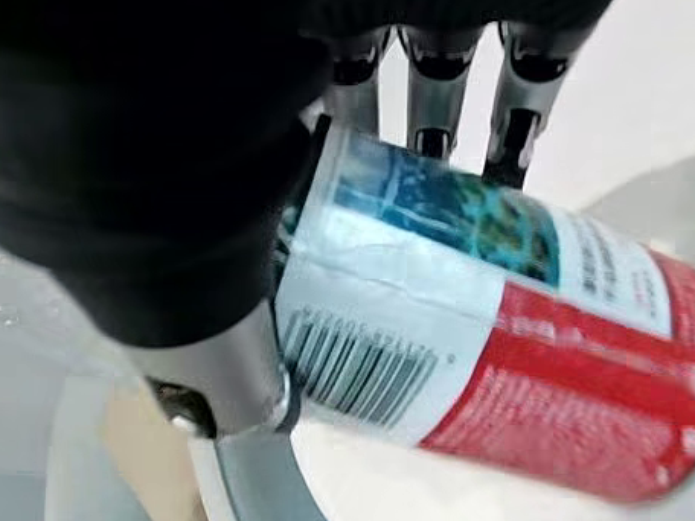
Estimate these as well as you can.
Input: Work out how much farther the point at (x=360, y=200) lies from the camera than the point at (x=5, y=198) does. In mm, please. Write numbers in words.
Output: forty-five millimetres
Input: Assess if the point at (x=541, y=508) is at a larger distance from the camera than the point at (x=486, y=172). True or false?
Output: true
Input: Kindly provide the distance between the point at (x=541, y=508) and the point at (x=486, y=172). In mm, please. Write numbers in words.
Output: one hundred twenty-one millimetres
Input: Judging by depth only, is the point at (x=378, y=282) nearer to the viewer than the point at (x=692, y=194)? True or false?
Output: true
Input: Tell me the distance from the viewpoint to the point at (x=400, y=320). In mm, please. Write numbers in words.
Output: eighty-nine millimetres
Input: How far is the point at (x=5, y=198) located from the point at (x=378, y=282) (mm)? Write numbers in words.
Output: fifty-eight millimetres
